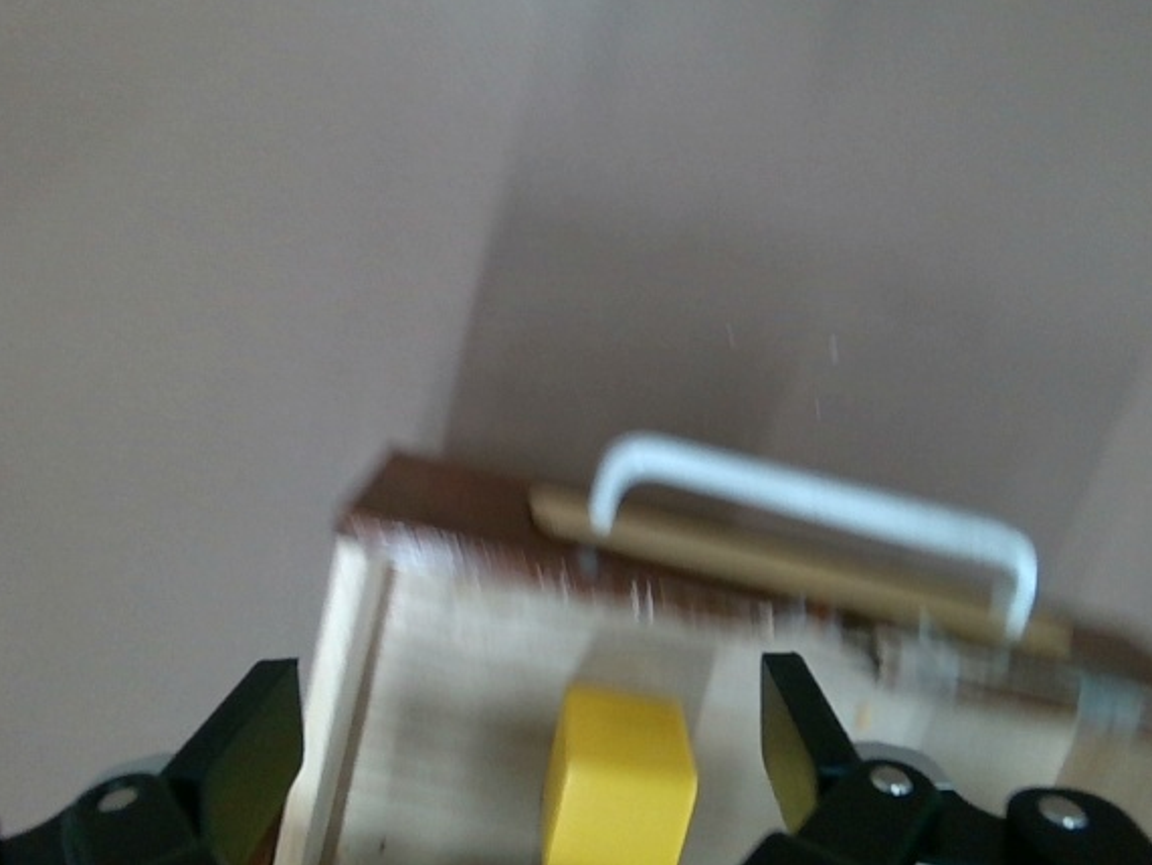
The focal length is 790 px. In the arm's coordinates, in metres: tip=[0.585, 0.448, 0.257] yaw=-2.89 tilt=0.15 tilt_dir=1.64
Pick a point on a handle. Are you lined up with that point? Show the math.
Handle: at (641, 457)
Going straight down, the gripper lands at: (573, 369)
Error right in the picture: about 0.029 m
Error up in the picture: about 0.000 m
Picture right, in the arm's axes = (cos(yaw), sin(yaw)) = (cos(-2.89), sin(-2.89)) = (-0.969, -0.249)
Picture up, in the arm's axes = (-sin(yaw), cos(yaw)) = (0.249, -0.969)
Move = error right * picture right + error up * picture up = 0.029 * (-0.969, -0.249) + 0.000 * (0.249, -0.969) = (-0.028, -0.007) m
Goal = tip + move = (0.585, 0.448) + (-0.028, -0.007) = (0.557, 0.441) m
Length of the move = sqrt((-0.028)^2 + (-0.007)^2) = 0.029 m
Lined up (within 0.02 m)? 0.029 >= 0.02, so no
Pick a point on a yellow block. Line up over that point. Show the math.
Yellow block: at (623, 771)
Going straight down, the gripper lands at: (573, 369)
Error right in the picture: about 0.023 m
Error up in the picture: about -0.113 m
Picture right, in the arm's axes = (cos(yaw), sin(yaw)) = (cos(-2.89), sin(-2.89)) = (-0.969, -0.249)
Picture up, in the arm's axes = (-sin(yaw), cos(yaw)) = (0.249, -0.969)
Move = error right * picture right + error up * picture up = 0.023 * (-0.969, -0.249) + (-0.113) * (0.249, -0.969) = (-0.050, 0.104) m
Goal = tip + move = (0.585, 0.448) + (-0.050, 0.104) = (0.535, 0.552) m
Length of the move = sqrt((-0.050)^2 + 0.104^2) = 0.115 m
Lined up to begin with (within 0.02 m)? 0.115 >= 0.02, so no
